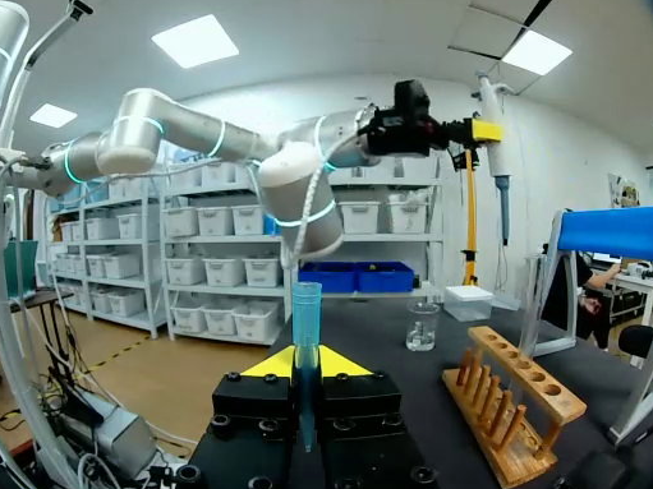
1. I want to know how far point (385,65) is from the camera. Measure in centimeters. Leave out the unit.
221.3
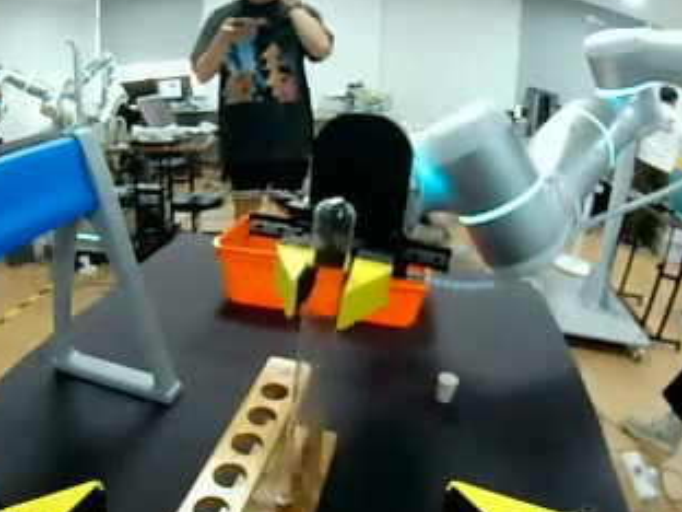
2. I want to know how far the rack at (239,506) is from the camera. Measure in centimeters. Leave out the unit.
23.4
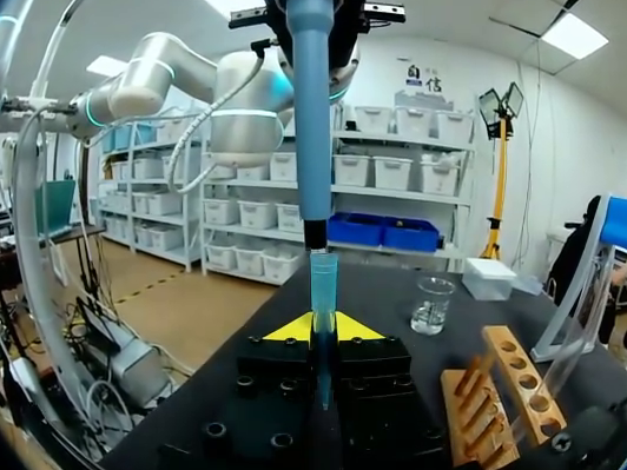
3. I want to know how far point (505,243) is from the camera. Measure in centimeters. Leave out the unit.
194.5
